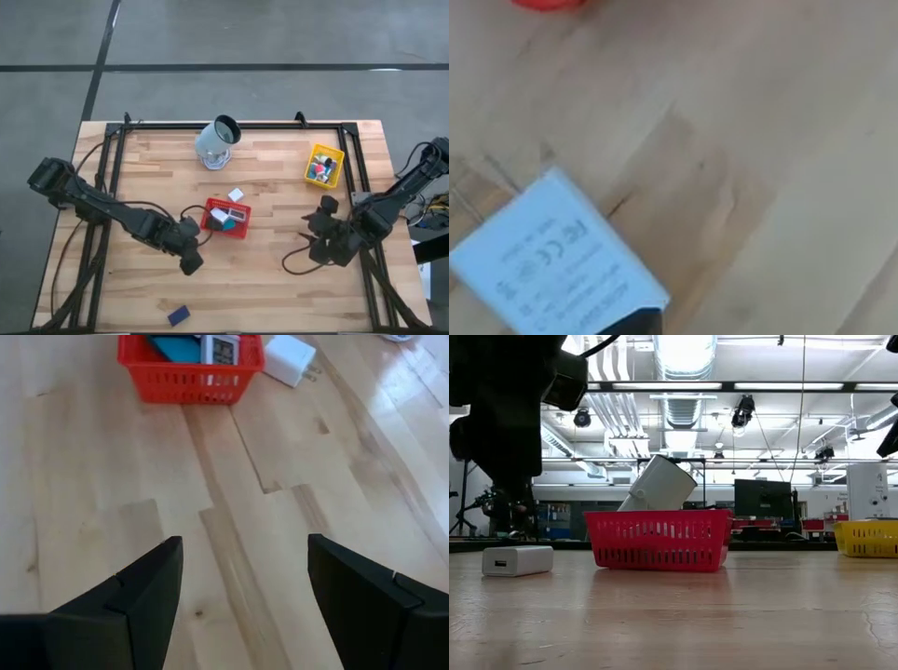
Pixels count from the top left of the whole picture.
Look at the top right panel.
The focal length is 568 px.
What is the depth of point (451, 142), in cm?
15.6
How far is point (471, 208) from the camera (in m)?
0.158
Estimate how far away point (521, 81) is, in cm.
16.0
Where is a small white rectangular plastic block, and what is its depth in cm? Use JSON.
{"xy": [556, 264], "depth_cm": 14.5}
